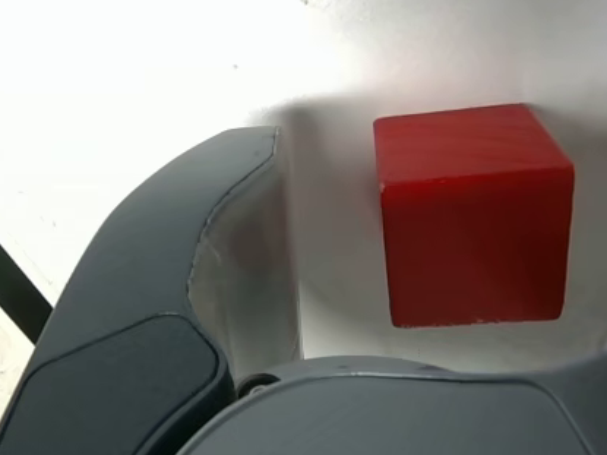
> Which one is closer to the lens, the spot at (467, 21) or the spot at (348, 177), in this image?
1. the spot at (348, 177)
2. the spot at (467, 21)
2
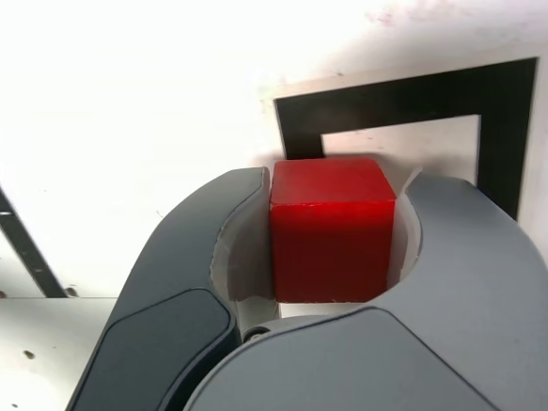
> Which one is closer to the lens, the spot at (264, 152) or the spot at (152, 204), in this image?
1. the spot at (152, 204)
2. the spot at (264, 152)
2
